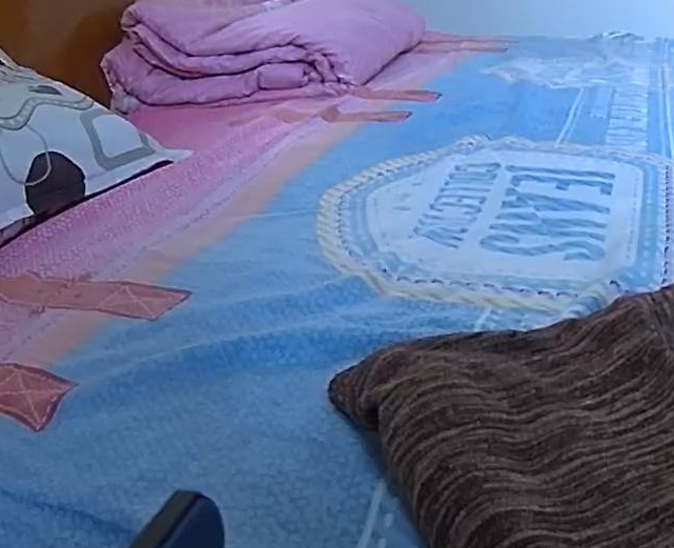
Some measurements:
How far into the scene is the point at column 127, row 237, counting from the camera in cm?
Approx. 56.1cm.
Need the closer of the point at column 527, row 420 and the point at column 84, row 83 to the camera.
The point at column 527, row 420.
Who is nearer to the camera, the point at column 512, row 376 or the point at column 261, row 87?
The point at column 512, row 376.
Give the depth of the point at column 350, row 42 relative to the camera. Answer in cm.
Approx. 100.0cm.
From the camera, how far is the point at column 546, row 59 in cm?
Approx. 107.1cm.
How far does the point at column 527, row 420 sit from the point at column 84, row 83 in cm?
Approx. 103.3cm.
